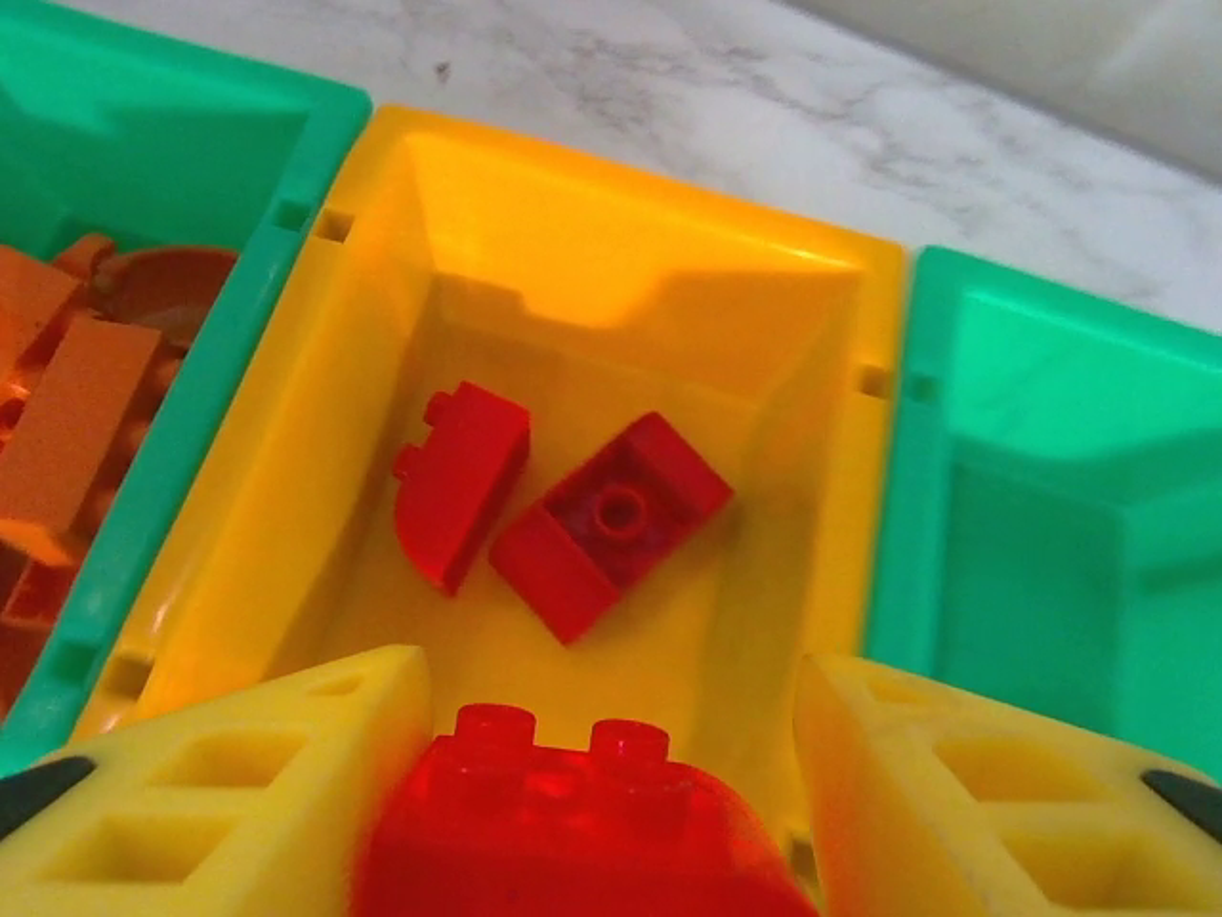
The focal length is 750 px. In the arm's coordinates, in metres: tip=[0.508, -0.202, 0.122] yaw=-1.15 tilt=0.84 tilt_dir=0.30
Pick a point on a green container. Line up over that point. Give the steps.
Green container: pixel (136, 115)
Spot straight below the gripper: (561, 694)
Error right in the picture ≈ -0.106 m
Error up in the picture ≈ 0.124 m
Picture right, in the arm's axes = (cos(yaw), sin(yaw)) = (cos(-1.15), sin(-1.15)) = (0.408, -0.913)
Picture up, in the arm's axes = (-sin(yaw), cos(yaw)) = (0.913, 0.408)
Move = error right × picture right + error up × picture up = -0.106 × (0.408, -0.913) + 0.124 × (0.913, 0.408) = (0.070, 0.147) m
Target = tip + move = (0.508, -0.202) + (0.070, 0.147) = (0.578, -0.055) m
Length of the move = √(0.070² + 0.147²) = 0.163 m
Lined up before moving (within 0.02 m)? 0.163 ≥ 0.02, so no
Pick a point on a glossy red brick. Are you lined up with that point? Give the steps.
Glossy red brick: pixel (571, 833)
Spot straight below the gripper: (561, 694)
Error right in the picture ≈ -0.008 m
Error up in the picture ≈ -0.012 m
Picture right, in the arm's axes = (cos(yaw), sin(yaw)) = (cos(-1.15), sin(-1.15)) = (0.408, -0.913)
Picture up, in the arm's axes = (-sin(yaw), cos(yaw)) = (0.913, 0.408)
Move = error right × picture right + error up × picture up = -0.008 × (0.408, -0.913) + (-0.012) × (0.913, 0.408) = (-0.014, 0.002) m
Target = tip + move = (0.508, -0.202) + (-0.014, 0.002) = (0.494, -0.200) m
Length of the move = √((-0.014)² + 0.002²) = 0.014 m
Lined up (within 0.02 m)? 0.014 < 0.02, so yes
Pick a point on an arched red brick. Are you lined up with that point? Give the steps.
Arched red brick: pixel (464, 509)
Spot straight below the gripper: (561, 694)
Error right in the picture ≈ -0.026 m
Error up in the picture ≈ 0.041 m
Picture right, in the arm's axes = (cos(yaw), sin(yaw)) = (cos(-1.15), sin(-1.15)) = (0.408, -0.913)
Picture up, in the arm's axes = (-sin(yaw), cos(yaw)) = (0.913, 0.408)
Move = error right × picture right + error up × picture up = -0.026 × (0.408, -0.913) + 0.041 × (0.913, 0.408) = (0.027, 0.040) m
Target = tip + move = (0.508, -0.202) + (0.027, 0.040) = (0.535, -0.162) m
Length of the move = √(0.027² + 0.040²) = 0.048 m
Lined up (within 0.02 m)? 0.048 ≥ 0.02, so no
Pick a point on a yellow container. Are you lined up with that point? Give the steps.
Yellow container: pixel (631, 268)
Spot straight below the gripper: (561, 694)
Error right in the picture ≈ 0.009 m
Error up in the picture ≈ 0.097 m
Picture right, in the arm's axes = (cos(yaw), sin(yaw)) = (cos(-1.15), sin(-1.15)) = (0.408, -0.913)
Picture up, in the arm's axes = (-sin(yaw), cos(yaw)) = (0.913, 0.408)
Move = error right × picture right + error up × picture up = 0.009 × (0.408, -0.913) + 0.097 × (0.913, 0.408) = (0.092, 0.031) m
Target = tip + move = (0.508, -0.202) + (0.092, 0.031) = (0.600, -0.171) m
Length of the move = √(0.092² + 0.031²) = 0.097 m
Lined up (within 0.02 m)? 0.097 ≥ 0.02, so no
